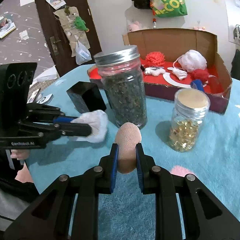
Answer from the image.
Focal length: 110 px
- ok so the spot at pixel (x=53, y=63) and the tan knit egg-shaped plush at (x=128, y=140), which one is further away from the camera in this shot
Use a full sentence.
- When the spot at pixel (x=53, y=63) and the tan knit egg-shaped plush at (x=128, y=140) are compared by camera distance, the farther is the spot at pixel (x=53, y=63).
- How far back from the lens is the spot at pixel (x=39, y=130)? (Unit: m) Roughly is fine. Use a full sentence.
- As far as I can tell, the spot at pixel (x=39, y=130) is 0.12 m from the camera.
- The spot at pixel (x=184, y=66) and the spot at pixel (x=43, y=103): which one is nearer to the camera? Use a full sentence.
- Between the spot at pixel (x=184, y=66) and the spot at pixel (x=43, y=103), the one more in the foreground is the spot at pixel (x=184, y=66).
- What's the distance from my viewpoint to the spot at pixel (x=114, y=91)? (Unit: m) Roughly is fine. Use a full sentence.
- The z-distance from the camera to the spot at pixel (x=114, y=91) is 0.14 m.
- Give me the depth of the spot at pixel (x=42, y=138). (Unit: m) Roughly is fine. Use a full sentence.
- The spot at pixel (x=42, y=138) appears at a camera distance of 0.11 m.
- Say the depth of the spot at pixel (x=119, y=79). (Unit: m) Roughly is fine. Use a full sentence.
- Looking through the camera, the spot at pixel (x=119, y=79) is about 0.13 m away.
- I need the actual distance from the tan knit egg-shaped plush at (x=128, y=140) to the spot at pixel (x=39, y=130), not the on-screen one. (Unit: m) Roughly is fine. Use a full sentence.
- Going straight from the tan knit egg-shaped plush at (x=128, y=140) to the spot at pixel (x=39, y=130) covers 0.11 m.
